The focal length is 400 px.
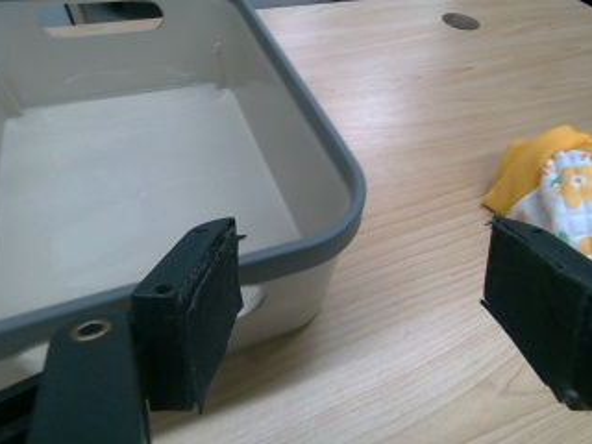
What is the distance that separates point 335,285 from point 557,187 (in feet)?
0.482

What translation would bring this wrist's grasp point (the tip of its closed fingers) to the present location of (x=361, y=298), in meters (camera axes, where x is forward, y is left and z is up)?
(0.122, -0.022, -0.038)

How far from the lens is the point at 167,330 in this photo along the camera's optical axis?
6.8cm

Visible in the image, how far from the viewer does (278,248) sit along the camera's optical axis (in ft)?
0.474

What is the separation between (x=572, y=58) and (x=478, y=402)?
0.453 m

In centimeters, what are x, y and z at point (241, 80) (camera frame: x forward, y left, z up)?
(32.4, 4.3, 11.3)

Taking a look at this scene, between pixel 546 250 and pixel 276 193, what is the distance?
0.715 feet

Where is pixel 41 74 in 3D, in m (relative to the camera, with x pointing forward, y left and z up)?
(0.322, 0.196, 0.114)

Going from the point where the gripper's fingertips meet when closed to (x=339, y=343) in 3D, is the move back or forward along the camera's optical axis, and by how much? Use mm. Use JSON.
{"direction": "forward", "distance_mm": 104}

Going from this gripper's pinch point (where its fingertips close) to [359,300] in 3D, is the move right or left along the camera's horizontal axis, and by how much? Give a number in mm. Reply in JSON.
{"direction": "right", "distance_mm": 21}

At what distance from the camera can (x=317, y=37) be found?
0.445 metres

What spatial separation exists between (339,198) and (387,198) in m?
0.114

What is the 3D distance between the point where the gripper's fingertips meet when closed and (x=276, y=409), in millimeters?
119

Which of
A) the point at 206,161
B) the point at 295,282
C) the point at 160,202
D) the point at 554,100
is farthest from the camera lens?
the point at 554,100

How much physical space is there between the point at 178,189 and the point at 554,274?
251mm

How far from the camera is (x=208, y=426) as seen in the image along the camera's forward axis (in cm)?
18.9

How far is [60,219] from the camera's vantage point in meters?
0.265

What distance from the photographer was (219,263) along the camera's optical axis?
0.085 m

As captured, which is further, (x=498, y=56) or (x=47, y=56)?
(x=498, y=56)

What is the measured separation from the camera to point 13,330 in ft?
0.396

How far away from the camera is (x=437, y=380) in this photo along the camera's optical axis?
8.08 inches

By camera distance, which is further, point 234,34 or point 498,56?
point 498,56

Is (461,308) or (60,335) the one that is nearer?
(60,335)

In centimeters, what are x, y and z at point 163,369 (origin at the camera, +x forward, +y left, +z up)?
(7.0, 2.3, -2.5)

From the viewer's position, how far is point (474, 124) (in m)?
0.355

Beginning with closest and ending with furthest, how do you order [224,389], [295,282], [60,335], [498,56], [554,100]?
[60,335]
[295,282]
[224,389]
[554,100]
[498,56]

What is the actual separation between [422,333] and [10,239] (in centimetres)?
25.2
